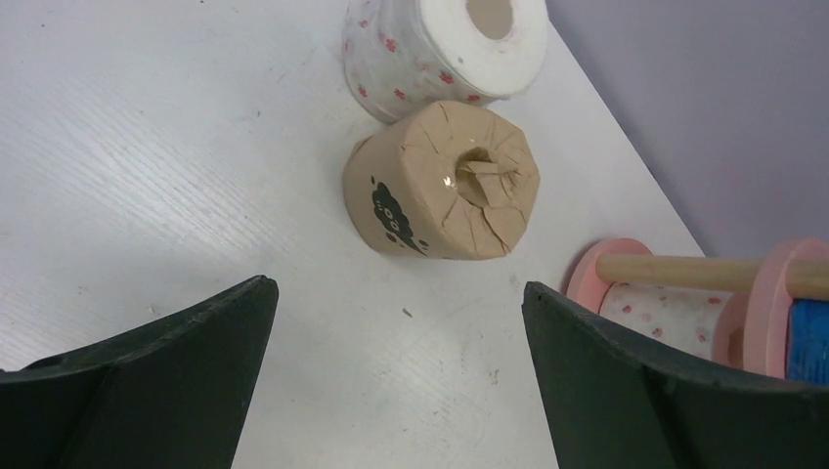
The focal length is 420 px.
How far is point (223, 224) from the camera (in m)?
0.30
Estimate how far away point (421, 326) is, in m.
0.38
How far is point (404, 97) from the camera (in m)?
0.31
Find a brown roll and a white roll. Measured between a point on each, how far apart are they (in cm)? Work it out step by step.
Brown roll: at (441, 173), depth ≈ 26.0 cm
White roll: at (433, 51), depth ≈ 25.6 cm
Offset across the image ≈ 7.4 cm
Depth offset = 26.0 − 25.6 = 0.4 cm
Total distance = √(offset across the image² + depth offset²) = √(7.4² + 0.4²) = 7.4 cm
